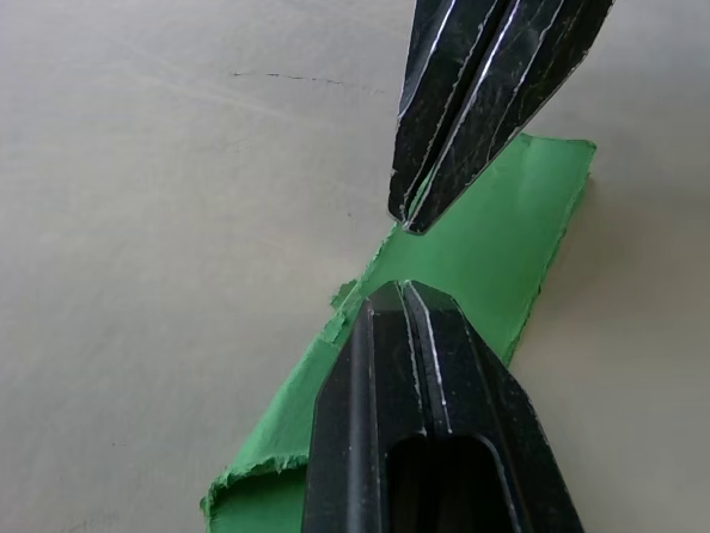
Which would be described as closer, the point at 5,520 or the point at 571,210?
the point at 5,520

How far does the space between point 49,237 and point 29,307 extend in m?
0.02

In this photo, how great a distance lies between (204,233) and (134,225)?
0.02 m

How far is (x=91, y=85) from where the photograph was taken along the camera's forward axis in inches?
5.27

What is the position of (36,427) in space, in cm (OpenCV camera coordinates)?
(-6.2, 3.1, 9.1)

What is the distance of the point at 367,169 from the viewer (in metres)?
0.13

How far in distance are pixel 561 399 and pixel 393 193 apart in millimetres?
56

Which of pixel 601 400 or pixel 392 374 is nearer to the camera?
pixel 392 374

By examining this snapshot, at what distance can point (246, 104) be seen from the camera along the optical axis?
136mm

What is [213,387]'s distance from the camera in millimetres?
97

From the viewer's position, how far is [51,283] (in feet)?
0.34

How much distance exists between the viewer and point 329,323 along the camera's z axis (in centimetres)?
10.5

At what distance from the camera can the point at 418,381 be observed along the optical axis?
6.5 cm

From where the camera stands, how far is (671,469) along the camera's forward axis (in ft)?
0.30

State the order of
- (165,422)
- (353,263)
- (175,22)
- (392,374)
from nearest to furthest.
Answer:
(392,374) < (165,422) < (353,263) < (175,22)

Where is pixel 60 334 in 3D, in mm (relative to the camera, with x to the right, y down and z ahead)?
(-62, 14, 100)

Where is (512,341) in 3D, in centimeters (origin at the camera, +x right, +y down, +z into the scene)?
(3.5, 1.7, 10.4)

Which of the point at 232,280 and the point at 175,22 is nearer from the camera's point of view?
the point at 232,280

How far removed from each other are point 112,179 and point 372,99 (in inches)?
2.94

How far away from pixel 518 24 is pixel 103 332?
0.327 ft

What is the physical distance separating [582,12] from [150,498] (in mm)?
112

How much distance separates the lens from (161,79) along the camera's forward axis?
13.8 centimetres

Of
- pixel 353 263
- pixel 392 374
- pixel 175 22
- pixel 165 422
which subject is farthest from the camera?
pixel 175 22
